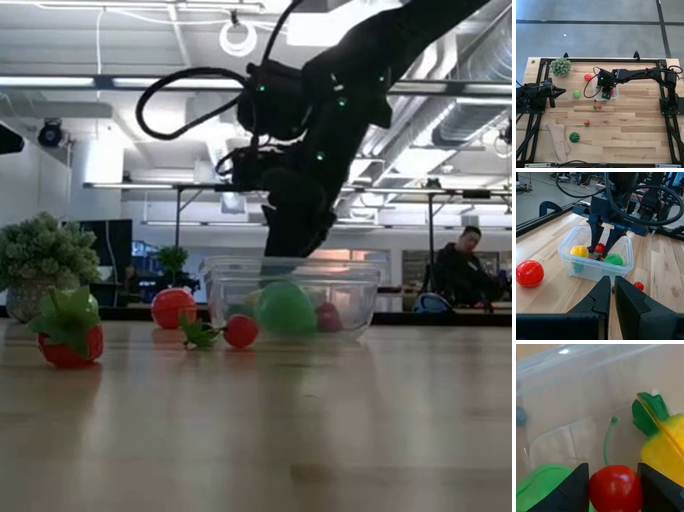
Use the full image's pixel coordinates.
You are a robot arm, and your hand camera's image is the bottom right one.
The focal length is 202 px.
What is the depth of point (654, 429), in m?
0.124
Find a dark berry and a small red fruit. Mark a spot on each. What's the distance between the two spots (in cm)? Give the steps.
Dark berry: at (517, 416), depth ≈ 16.1 cm
Small red fruit: at (615, 493), depth ≈ 8.3 cm
Difference across the image ≈ 8.1 cm
Depth difference = 16.1 - 8.3 = 7.8 cm
Distance = sqrt(difference across the image^2 + depth difference^2) = sqrt(8.1^2 + 7.8^2) = 11.2 cm
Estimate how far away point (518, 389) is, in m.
0.162
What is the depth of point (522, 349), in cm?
16.4
